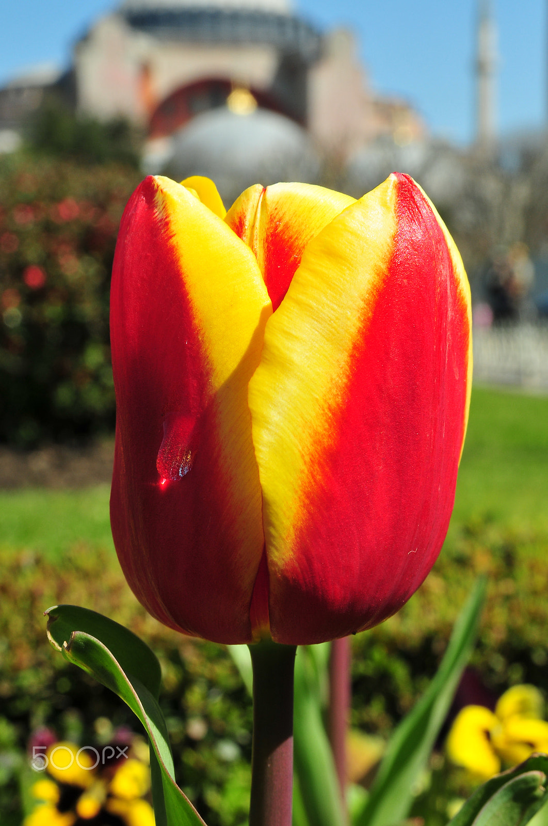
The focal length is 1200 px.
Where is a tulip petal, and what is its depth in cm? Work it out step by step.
Pixel: (361, 416)
Edge pixels: (328, 638), (398, 175)
Size in the image = √((398 - 328)² + (638 - 175)²) = 468 px
Physical size ≈ 6.6 cm
Distance = focal length · physical size / size in the image = 1200 · 6.6 / 468 = 16.9 cm
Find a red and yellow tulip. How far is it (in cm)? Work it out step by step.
Pixel: (286, 406)
Edge pixels: (272, 637), (299, 184)
Size in the image = √((299 - 272)² + (637 - 184)²) = 454 px
Physical size ≈ 6.4 cm
Distance = focal length · physical size / size in the image = 1200 · 6.4 / 454 = 16.9 cm
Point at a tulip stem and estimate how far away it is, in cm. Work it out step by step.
Pixel: (340, 708)
Edge pixels: (340, 638), (345, 813)
Size in the image = √((345 - 340)² + (813 - 638)²) = 175 px
Physical size ≈ 4.2 cm
Distance = focal length · physical size / size in the image = 1200 · 4.2 / 175 = 28.8 cm
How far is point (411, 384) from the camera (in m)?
0.171
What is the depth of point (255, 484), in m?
0.172
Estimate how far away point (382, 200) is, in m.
0.169
